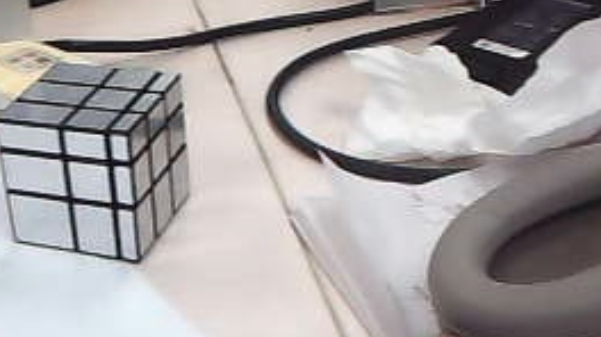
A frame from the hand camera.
Say the depth of the mirrored cube. In centimeters, please.
Answer: 38.4
Ignore everything else; how wide is the mirrored cube, in centimeters?
Answer: 7.7
